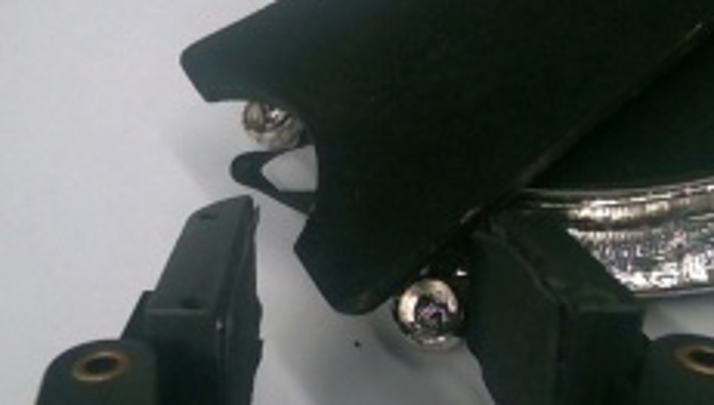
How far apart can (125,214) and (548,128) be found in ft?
0.307

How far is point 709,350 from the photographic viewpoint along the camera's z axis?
68 millimetres

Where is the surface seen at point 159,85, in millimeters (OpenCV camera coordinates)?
(-49, -29, 164)

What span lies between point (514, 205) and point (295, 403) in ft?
0.165

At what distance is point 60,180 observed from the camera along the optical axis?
157 millimetres

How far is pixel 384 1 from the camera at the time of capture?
12.2 centimetres

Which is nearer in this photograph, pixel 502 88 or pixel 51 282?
pixel 502 88

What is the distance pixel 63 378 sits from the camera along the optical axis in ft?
0.204

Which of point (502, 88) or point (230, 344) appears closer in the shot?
point (230, 344)

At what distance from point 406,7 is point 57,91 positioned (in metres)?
0.104

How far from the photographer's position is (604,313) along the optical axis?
67 mm

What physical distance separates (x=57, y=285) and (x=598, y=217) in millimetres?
110

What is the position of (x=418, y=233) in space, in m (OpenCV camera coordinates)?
(0.008, 0.004, 0.093)

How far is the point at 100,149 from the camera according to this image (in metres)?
0.158

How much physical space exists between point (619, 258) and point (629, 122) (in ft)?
0.069

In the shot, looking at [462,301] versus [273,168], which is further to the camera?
[273,168]

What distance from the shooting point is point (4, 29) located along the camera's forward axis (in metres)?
0.196

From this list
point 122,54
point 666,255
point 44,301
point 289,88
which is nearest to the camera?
point 666,255

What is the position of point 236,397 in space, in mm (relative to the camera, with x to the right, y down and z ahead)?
(-13, 22, 74)

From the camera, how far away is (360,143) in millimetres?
101

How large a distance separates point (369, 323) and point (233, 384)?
1.87 inches

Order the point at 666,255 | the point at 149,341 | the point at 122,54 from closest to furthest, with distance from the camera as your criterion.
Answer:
the point at 149,341 → the point at 666,255 → the point at 122,54

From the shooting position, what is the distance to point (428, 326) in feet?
0.326
